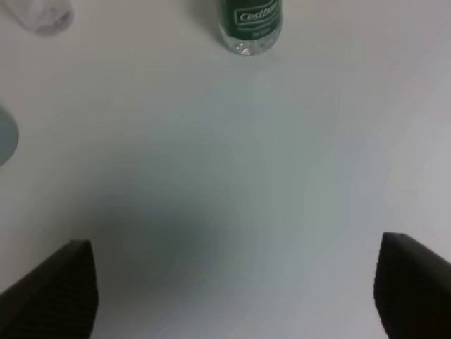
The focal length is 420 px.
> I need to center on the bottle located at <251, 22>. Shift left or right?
right
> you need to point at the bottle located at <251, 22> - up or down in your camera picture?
up
